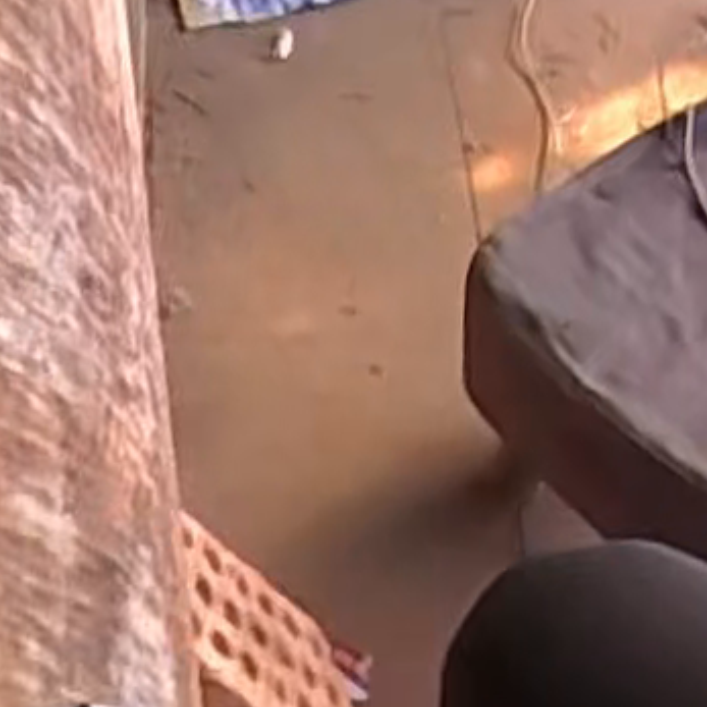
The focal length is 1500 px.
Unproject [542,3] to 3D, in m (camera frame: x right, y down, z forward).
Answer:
(0.188, -0.346, 1.513)

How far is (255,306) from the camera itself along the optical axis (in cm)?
126.3

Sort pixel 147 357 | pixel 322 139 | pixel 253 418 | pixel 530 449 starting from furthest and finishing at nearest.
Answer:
pixel 322 139 > pixel 253 418 > pixel 530 449 > pixel 147 357

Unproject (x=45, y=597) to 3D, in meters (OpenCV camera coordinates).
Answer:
(-0.093, 0.074, 0.451)

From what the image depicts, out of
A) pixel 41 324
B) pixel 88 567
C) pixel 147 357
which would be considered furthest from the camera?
pixel 147 357

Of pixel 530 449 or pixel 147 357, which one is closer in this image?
pixel 147 357

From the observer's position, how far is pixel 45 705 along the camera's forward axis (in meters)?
0.424

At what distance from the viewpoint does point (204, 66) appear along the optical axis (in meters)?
1.458

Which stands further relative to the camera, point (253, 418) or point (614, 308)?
point (253, 418)

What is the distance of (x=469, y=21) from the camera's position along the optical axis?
1507mm

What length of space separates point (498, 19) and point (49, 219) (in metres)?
1.007

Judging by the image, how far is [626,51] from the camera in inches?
57.77

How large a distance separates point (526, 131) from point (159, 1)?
0.387m

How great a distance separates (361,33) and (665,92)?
0.301 metres

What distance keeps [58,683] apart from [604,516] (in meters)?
0.655

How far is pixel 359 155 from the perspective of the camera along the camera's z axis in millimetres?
1371

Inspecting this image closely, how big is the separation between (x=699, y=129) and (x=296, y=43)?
55.2 cm

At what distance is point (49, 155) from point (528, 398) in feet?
1.659

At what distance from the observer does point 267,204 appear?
52.98 inches

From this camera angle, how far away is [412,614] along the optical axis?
3.542 ft

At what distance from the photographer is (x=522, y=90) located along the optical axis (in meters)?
1.444

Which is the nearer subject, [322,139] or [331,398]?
[331,398]

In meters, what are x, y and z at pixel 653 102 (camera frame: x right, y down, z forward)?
(0.281, -0.234, 1.418)
